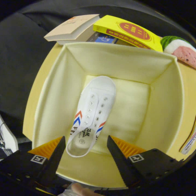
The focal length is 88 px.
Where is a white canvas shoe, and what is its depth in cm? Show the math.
Pixel: (93, 109)
Edge pixels: (76, 112), (105, 122)
Span in the image = sqrt((105 - 76)**2 + (122 - 112)**2) = 31 px
Actual span ~ 7.9 cm
Distance from the camera = focal length * actual span / span in the image = 88 * 7.9 / 31 = 22.4 cm
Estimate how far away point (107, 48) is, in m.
0.110
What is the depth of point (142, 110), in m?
0.207
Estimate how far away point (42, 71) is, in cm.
33.5
